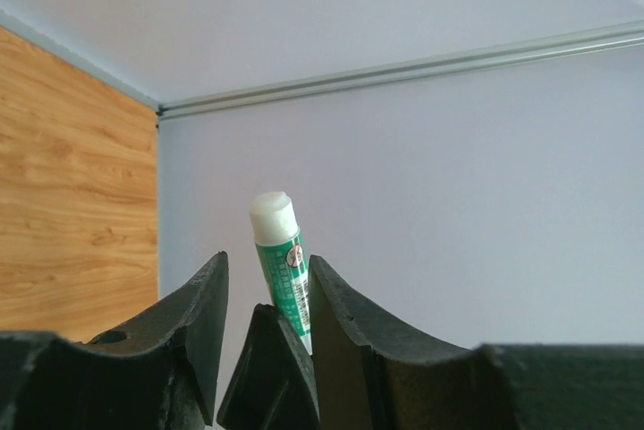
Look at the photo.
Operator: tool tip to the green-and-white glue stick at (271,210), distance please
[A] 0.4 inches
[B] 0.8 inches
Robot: B
